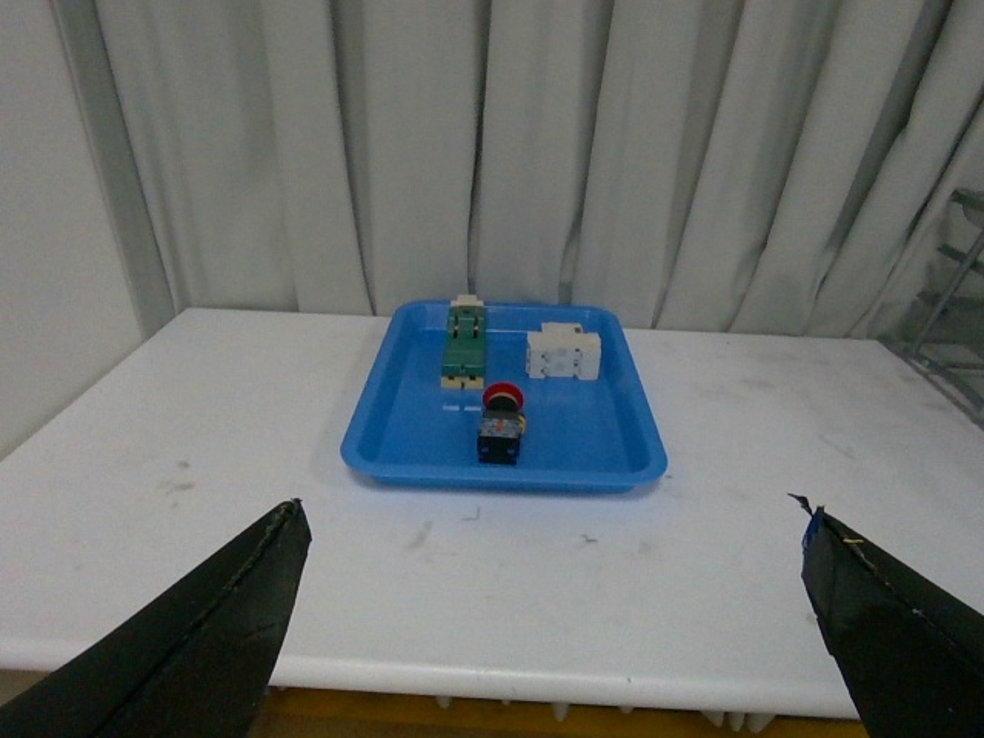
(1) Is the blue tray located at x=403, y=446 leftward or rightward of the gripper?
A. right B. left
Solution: B. left
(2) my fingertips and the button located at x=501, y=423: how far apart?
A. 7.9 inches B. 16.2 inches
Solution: B. 16.2 inches
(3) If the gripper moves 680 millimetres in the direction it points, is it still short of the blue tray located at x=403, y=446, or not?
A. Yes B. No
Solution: B. No
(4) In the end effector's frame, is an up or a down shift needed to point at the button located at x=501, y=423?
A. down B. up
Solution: A. down
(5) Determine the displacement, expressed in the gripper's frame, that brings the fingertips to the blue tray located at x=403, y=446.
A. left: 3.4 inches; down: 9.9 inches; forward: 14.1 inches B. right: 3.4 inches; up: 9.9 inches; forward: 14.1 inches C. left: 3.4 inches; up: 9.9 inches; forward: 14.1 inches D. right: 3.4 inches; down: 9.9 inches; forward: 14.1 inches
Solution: A. left: 3.4 inches; down: 9.9 inches; forward: 14.1 inches
